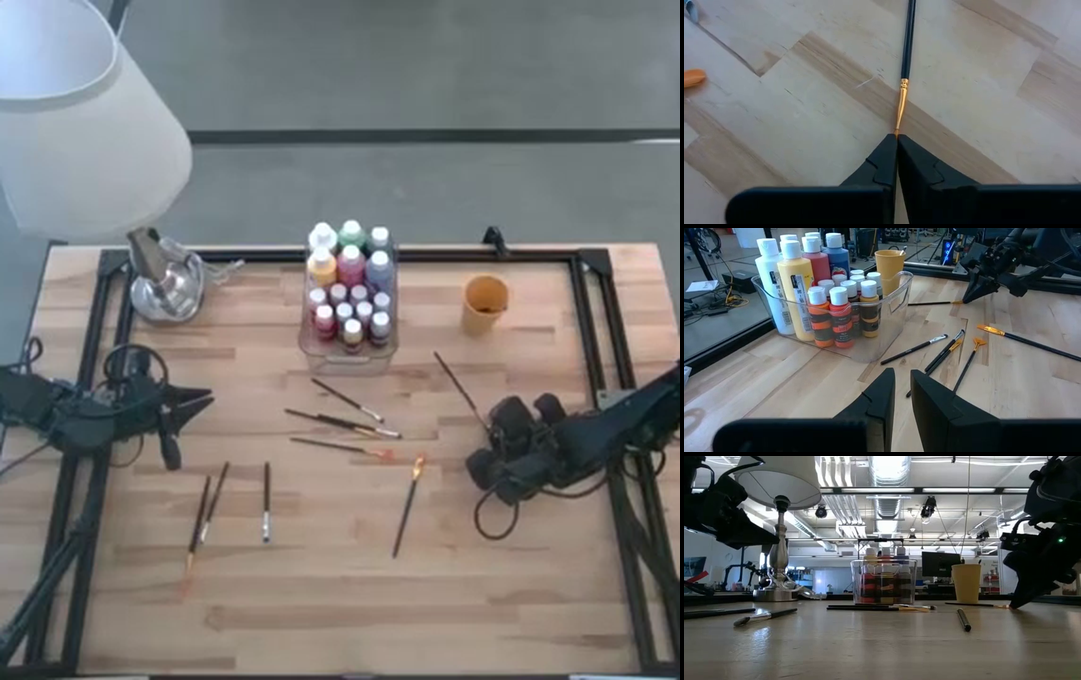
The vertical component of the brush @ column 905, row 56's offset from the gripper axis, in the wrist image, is 4.3 cm up.
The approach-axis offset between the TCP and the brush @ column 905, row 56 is 3.6 cm.
